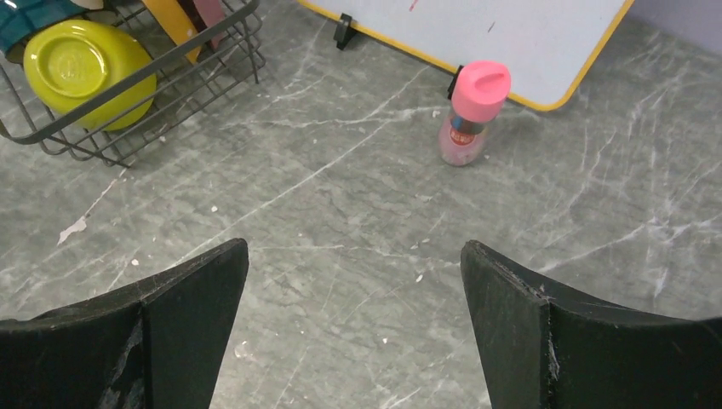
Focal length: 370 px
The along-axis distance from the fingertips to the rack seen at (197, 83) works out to 12.5 inches.
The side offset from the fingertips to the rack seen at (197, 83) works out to 8.0 inches to the left.
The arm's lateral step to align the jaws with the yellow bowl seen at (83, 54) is 10.5 inches to the left.
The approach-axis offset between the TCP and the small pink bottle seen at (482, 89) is 6.8 inches.
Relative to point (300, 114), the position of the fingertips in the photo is lower.
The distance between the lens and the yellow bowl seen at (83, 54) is 13.8 inches.
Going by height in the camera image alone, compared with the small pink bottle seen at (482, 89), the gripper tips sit lower.
